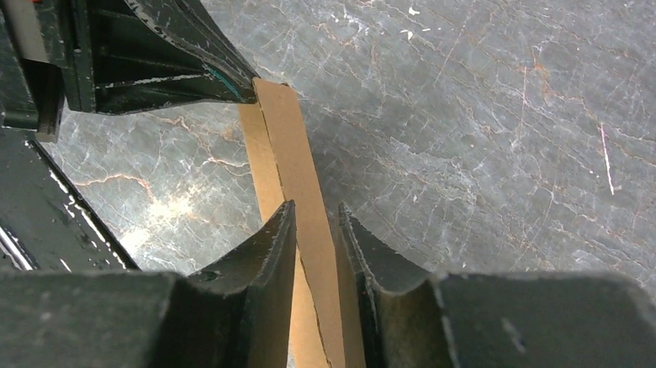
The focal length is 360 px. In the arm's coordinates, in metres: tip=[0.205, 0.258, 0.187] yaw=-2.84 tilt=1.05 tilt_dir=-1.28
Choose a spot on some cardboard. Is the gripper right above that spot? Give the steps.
Cardboard: at (272, 118)
Going straight down, the gripper lands at: (313, 213)
Offset right in the image ≈ -0.022 m
Offset up in the image ≈ 0.050 m
Image right, in the arm's axes = (cos(yaw), sin(yaw)) = (cos(-2.84), sin(-2.84)) = (-0.955, -0.297)
Image up, in the arm's axes = (-sin(yaw), cos(yaw)) = (0.297, -0.955)
Move = offset right × image right + offset up × image up = -0.022 × (-0.955, -0.297) + 0.050 × (0.297, -0.955) = (0.036, -0.041) m
Goal = tip + move = (0.205, 0.258) + (0.036, -0.041) = (0.241, 0.217) m
Distance to move = √(0.036² + (-0.041)²) = 0.055 m
Lined up (within 0.02 m)? 0.055 ≥ 0.02, so no
